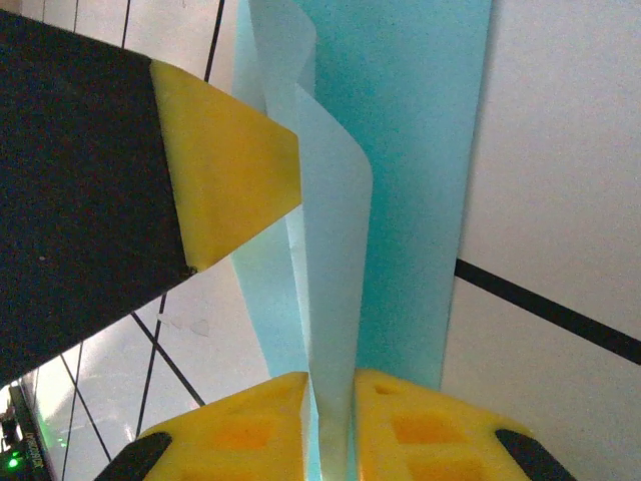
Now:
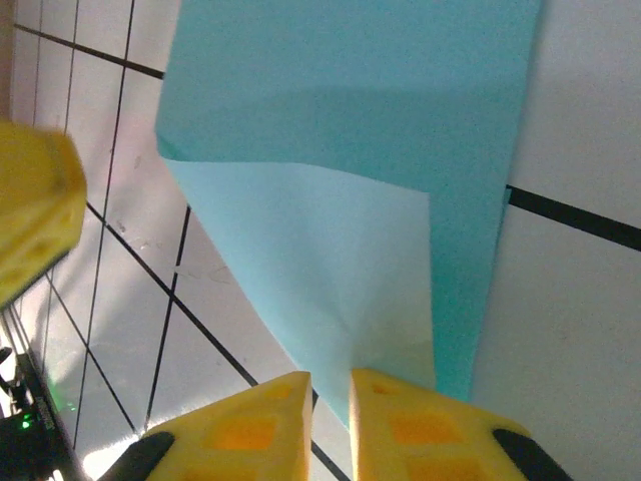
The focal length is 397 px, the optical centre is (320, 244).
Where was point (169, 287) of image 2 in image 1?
[152, 332]
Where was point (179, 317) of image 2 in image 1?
[160, 361]
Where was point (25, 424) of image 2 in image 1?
[13, 462]
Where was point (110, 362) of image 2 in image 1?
[97, 401]
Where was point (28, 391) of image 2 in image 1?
[18, 426]
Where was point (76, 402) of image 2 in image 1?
[65, 438]
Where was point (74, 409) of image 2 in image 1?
[63, 445]
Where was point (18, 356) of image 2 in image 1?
[11, 388]
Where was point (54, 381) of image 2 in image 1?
[44, 416]
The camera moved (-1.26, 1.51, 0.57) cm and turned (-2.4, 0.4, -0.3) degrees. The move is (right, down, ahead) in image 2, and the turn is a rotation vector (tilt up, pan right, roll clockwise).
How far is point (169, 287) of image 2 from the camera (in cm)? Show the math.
Same point in image 1: (152, 332)
Lens distortion: small
Without the rotation = (152, 332) rotated by (2.4, -0.4, 0.3) degrees = (150, 314)
Shift in y = 314 - 287 = 27 px
Pixels from centre = 314 - 244 = 70 px
Depth = (focal length · move down - pixels from centre · move ahead) / shift = (397 · 1.51 - 70 · 0.57) / 27 = (599.47 - 39.9) / 27 = 559.57 / 27 = 20.7 cm
